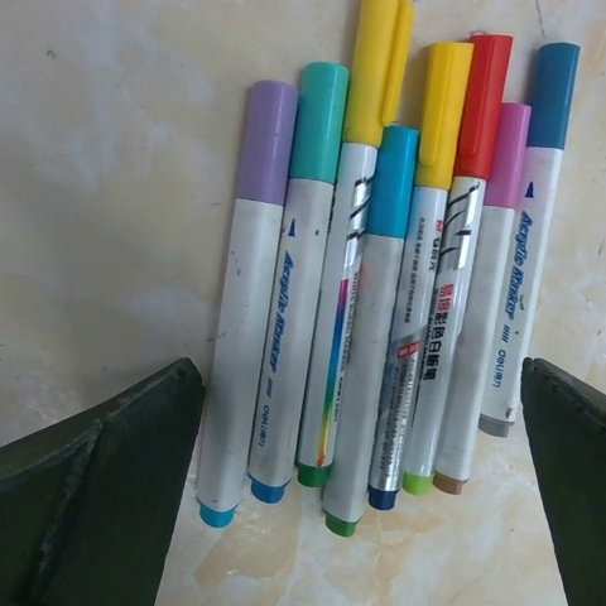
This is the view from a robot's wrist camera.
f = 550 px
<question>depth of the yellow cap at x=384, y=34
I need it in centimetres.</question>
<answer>Approximately 14.1 centimetres.</answer>
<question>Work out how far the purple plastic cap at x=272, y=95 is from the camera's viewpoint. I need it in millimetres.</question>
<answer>About 138 millimetres from the camera.</answer>
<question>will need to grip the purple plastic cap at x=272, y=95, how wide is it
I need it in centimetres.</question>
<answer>Around 1.2 centimetres, I'd say.</answer>
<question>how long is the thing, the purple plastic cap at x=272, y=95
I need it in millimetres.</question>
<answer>I'd say 30 millimetres.</answer>
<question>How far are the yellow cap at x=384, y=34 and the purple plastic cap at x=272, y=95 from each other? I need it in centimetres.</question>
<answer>That's roughly 3.4 centimetres.</answer>
